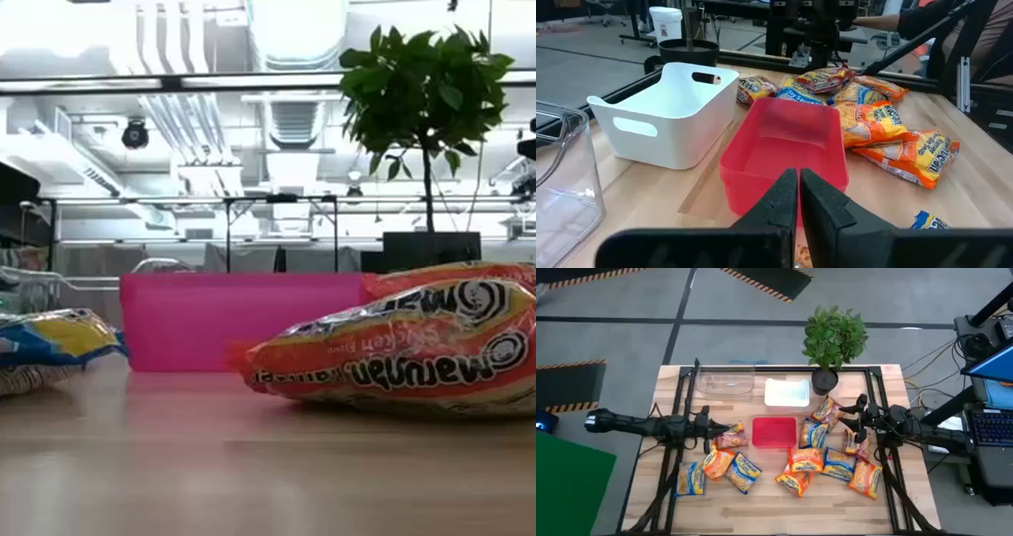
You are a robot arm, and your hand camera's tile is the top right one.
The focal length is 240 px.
How far must the jaws travel forward to reach the level of the red tray at (782,141)? I need it in centimetres. Roughly is fine. Digits only.
27
